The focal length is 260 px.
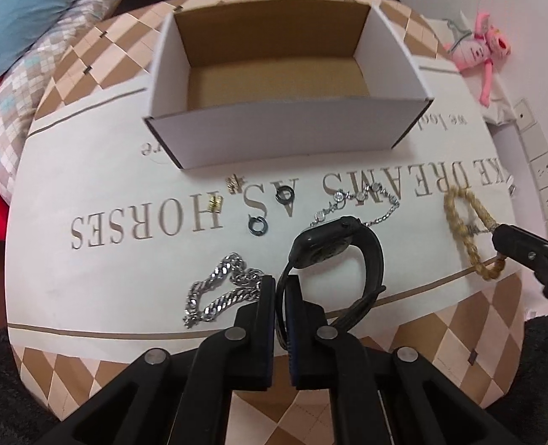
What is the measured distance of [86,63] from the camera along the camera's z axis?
22.5 centimetres

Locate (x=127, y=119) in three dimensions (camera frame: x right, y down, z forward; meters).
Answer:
(-0.139, -0.096, 0.203)

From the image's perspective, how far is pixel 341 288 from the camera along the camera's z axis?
0.175 m

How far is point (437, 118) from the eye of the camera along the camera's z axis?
21.0 cm

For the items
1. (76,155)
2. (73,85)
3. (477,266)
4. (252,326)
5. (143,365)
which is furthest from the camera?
(73,85)

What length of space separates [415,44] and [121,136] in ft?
1.181

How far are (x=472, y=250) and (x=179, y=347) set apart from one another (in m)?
0.249

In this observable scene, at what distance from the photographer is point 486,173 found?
7.83 inches

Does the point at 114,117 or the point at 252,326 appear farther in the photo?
the point at 114,117

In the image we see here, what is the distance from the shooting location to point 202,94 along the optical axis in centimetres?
20.6

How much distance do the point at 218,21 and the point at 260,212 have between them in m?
0.169

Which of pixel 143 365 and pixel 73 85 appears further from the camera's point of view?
pixel 73 85

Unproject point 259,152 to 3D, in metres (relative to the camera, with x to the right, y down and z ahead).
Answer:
(-0.011, -0.051, 0.184)

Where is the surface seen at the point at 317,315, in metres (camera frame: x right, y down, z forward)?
(0.016, 0.035, 0.093)

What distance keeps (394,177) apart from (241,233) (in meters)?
0.130

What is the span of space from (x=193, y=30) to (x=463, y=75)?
81.9 cm

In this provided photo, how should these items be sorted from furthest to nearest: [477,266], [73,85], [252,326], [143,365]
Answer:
[73,85], [477,266], [252,326], [143,365]

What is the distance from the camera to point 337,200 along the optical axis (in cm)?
18.7

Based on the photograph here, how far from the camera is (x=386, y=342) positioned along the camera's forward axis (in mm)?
166

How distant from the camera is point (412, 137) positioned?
0.204m

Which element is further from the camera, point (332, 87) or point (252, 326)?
point (332, 87)

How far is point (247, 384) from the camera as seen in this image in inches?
2.68

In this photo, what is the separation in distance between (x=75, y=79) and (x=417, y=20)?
49.1cm
